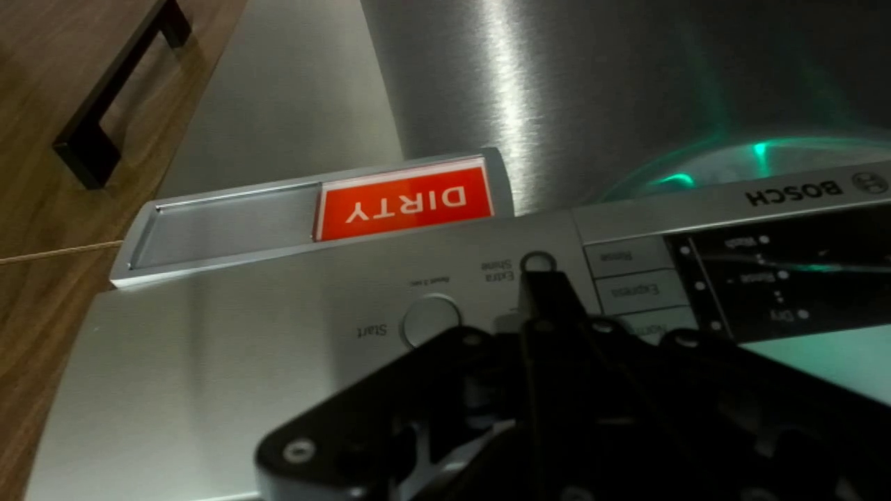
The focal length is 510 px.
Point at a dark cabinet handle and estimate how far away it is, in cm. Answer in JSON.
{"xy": [104, 94], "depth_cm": 33.0}
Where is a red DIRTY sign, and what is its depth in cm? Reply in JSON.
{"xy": [405, 202], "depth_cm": 23.2}
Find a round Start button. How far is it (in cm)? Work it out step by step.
Position in the image: (432, 320)
Opposite edges: (398, 332), (455, 303)
Size in the image = √((455 - 398)² + (332 - 303)²) = 64 px
Real size ≈ 2.3 cm
Distance from the camera = focal length × real size / size in the image = 510 × 2.3 / 64 = 18.3 cm
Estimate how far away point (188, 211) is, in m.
0.244
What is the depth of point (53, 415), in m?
0.183
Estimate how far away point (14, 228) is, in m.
0.298
